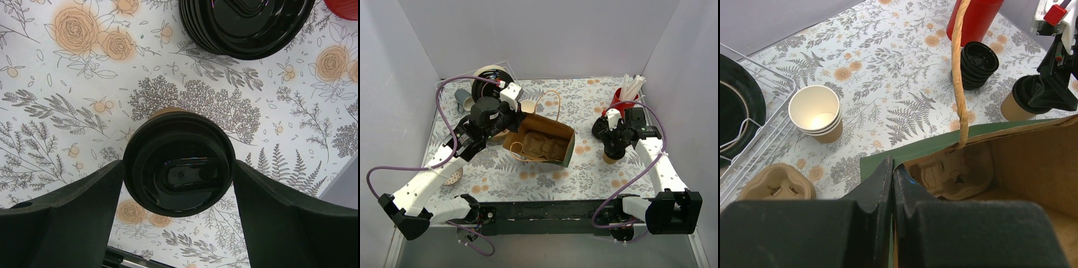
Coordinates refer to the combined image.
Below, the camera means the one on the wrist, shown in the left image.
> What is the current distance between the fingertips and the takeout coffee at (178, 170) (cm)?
About 0.9 centimeters.
